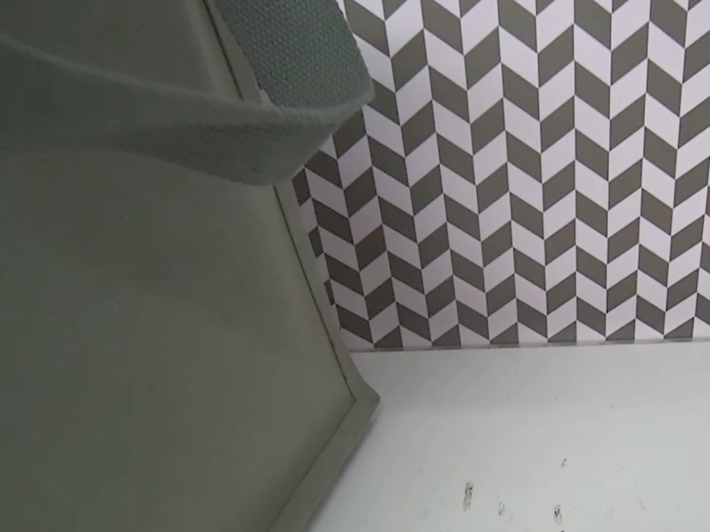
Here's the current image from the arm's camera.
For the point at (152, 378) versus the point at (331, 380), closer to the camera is the point at (152, 378).
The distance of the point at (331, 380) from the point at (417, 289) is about 5.5 inches.
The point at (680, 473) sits 11.7 inches from the camera.
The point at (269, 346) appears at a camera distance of 12.3 inches.
